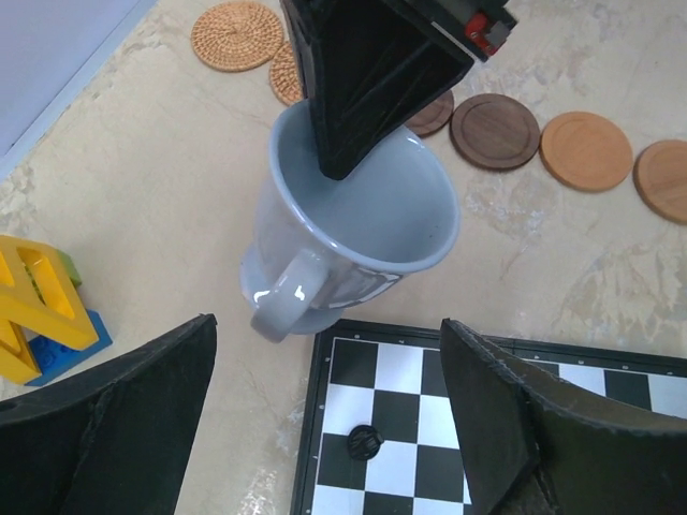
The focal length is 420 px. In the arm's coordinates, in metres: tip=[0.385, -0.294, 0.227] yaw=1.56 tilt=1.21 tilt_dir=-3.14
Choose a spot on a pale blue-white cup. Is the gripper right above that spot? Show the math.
Pale blue-white cup: at (311, 268)
Going straight down, the gripper lands at: (346, 379)
Offset right in the picture ~ -0.004 m
Offset up in the picture ~ 0.019 m
Picture right, in the arm's axes = (cos(yaw), sin(yaw)) = (cos(1.56), sin(1.56)) = (0.011, 1.000)
Picture up, in the arm's axes = (-sin(yaw), cos(yaw)) = (-1.000, 0.011)
Move = offset right * picture right + offset up * picture up = -0.004 * (0.011, 1.000) + 0.019 * (-1.000, 0.011) = (-0.019, -0.004) m
Target = tip + move = (0.385, -0.294) + (-0.019, -0.004) = (0.366, -0.298) m
Length of the move = sqrt((-0.019)**2 + (-0.004)**2) = 0.019 m
Lined up (within 0.02 m)? 0.019 < 0.02, so yes
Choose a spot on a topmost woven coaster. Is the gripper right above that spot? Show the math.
Topmost woven coaster: at (237, 37)
Going straight down, the gripper lands at: (346, 379)
Offset right in the picture ~ -0.119 m
Offset up in the picture ~ 0.361 m
Picture right, in the arm's axes = (cos(yaw), sin(yaw)) = (cos(1.56), sin(1.56)) = (0.011, 1.000)
Picture up, in the arm's axes = (-sin(yaw), cos(yaw)) = (-1.000, 0.011)
Move = offset right * picture right + offset up * picture up = -0.119 * (0.011, 1.000) + 0.361 * (-1.000, 0.011) = (-0.362, -0.115) m
Target = tip + move = (0.385, -0.294) + (-0.362, -0.115) = (0.023, -0.409) m
Length of the move = sqrt((-0.362)**2 + (-0.115)**2) = 0.380 m
Lined up (within 0.02 m)? 0.380 >= 0.02, so no
